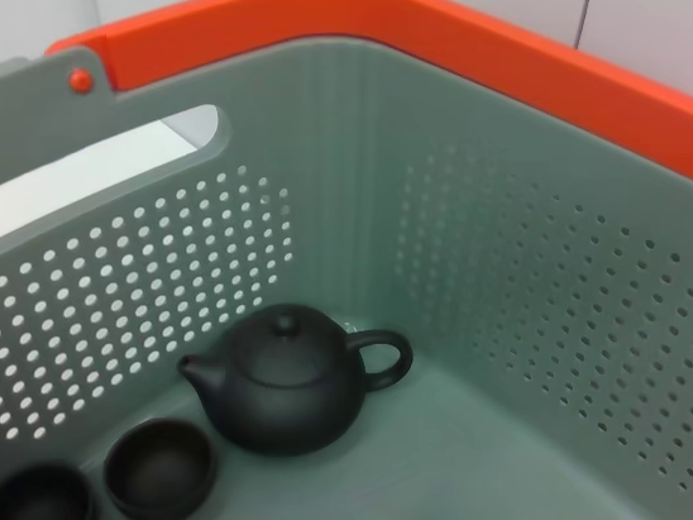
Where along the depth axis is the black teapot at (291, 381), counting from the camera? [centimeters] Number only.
36.5
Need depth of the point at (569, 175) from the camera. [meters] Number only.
0.306
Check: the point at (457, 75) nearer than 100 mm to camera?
No
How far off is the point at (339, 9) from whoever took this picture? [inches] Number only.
12.9
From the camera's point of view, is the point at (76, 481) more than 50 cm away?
No
